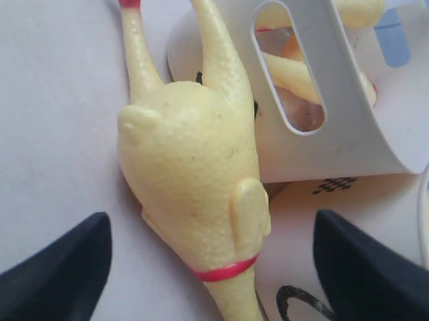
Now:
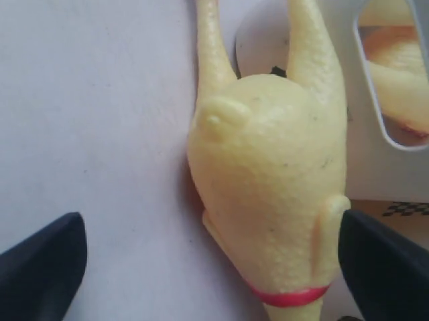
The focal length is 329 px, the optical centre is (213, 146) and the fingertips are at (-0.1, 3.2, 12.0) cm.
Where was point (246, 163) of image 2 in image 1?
[161, 160]
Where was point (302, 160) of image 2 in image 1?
[208, 152]
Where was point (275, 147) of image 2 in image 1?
[183, 144]
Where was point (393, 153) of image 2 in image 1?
[297, 139]
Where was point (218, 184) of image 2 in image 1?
[142, 181]
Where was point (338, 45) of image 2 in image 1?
[241, 51]
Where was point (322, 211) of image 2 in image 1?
[233, 193]
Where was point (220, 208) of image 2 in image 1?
[150, 202]
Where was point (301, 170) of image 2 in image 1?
[208, 160]
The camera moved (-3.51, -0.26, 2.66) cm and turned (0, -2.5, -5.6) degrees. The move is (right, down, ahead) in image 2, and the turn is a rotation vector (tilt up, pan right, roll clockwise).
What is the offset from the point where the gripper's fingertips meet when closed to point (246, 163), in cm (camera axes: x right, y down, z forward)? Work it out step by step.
Same point in image 1: (161, 160)
Lens distortion: small
Without the rotation = (161, 160) rotated by (0, 2.5, 5.6) degrees = (174, 156)
Shift in x = 174 − 246 = -72 px
Pixels from centre = 174 − 213 = -39 px
Depth = (focal length × move right − pixels from centre × move ahead) / shift = (329 × (-3.51) − (-39) × 2.66) / (-72) = (-1154.79 − (-103.74)) / (-72) = -1051.05 / (-72) = 14.6 cm
Right of the camera = (x − centre x) × depth / focal length = (246 − 213) × 14.6 / 329 = 1.5 cm
Down from the camera = (y − centre y) × depth / focal length = (163 − 146) × 14.6 / 329 = 0.8 cm
From the fingertips = (right, down, depth) − fingertips = (1.5, 0.8, 14.6) − (-0.1, 3.2, 12.0) = (1.6, -2.4, 2.6) cm
Is that point where the fingertips would close? no
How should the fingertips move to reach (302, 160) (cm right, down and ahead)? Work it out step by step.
Same point in image 1: (208, 152)
Lens distortion: small
Without the rotation = (208, 152) rotated by (0, 2.5, 5.6) degrees = (222, 152)
Shift in x = 222 − 302 = -80 px
Pixels from centre = 222 − 213 = 9 px
Depth = (focal length × move right − pixels from centre × move ahead) / shift = (329 × (-3.51) − 9 × 2.66) / (-80) = (-1154.79 − 23.94) / (-80) = -1178.73 / (-80) = 14.7 cm
Right of the camera = (x − centre x) × depth / focal length = (302 − 213) × 14.7 / 329 = 4.0 cm
Down from the camera = (y − centre y) × depth / focal length = (160 − 146) × 14.7 / 329 = 0.6 cm
From the fingertips = (right, down, depth) − fingertips = (4.0, 0.6, 14.7) − (-0.1, 3.2, 12.0) = (4.1, -2.6, 2.7) cm
Is that point where the fingertips would close? no
